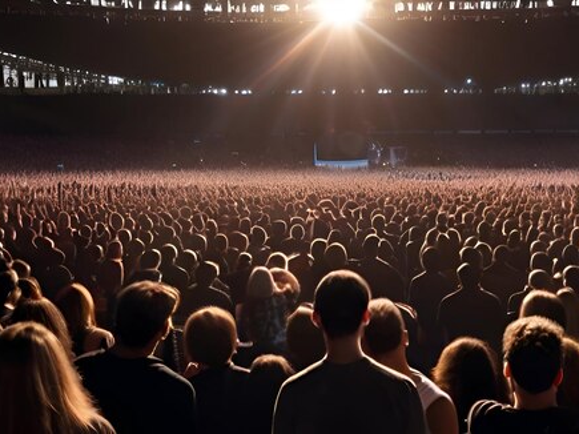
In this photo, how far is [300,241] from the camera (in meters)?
14.1

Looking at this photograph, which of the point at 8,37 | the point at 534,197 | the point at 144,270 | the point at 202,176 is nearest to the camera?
the point at 144,270

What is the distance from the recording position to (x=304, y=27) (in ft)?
238

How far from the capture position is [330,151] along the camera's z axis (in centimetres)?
6222

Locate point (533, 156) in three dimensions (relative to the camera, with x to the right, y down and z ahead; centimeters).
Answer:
(1485, -369, 6030)

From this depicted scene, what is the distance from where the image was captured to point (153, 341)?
5.17 m

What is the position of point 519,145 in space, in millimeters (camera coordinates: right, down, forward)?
(15502, -4794, 66601)

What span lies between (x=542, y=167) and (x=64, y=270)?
45.3 metres

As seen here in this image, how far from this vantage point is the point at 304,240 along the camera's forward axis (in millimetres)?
15248

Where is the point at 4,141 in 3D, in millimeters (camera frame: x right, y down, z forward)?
(-17883, -4722, 62571)

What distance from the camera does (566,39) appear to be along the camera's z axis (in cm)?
7316

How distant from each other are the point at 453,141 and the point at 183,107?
19711mm

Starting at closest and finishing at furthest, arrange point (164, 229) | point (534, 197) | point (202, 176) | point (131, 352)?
point (131, 352), point (164, 229), point (534, 197), point (202, 176)

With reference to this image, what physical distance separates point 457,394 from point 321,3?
250ft

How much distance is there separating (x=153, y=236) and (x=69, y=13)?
185 ft

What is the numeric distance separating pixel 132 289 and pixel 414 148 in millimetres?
63014

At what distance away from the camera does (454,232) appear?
488 inches

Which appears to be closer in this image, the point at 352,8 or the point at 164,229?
the point at 164,229

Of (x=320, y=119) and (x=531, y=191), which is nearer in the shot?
(x=531, y=191)

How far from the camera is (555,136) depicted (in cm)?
6924

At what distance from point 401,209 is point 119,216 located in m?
5.87

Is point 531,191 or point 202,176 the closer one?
point 531,191

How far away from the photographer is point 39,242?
40.5 feet
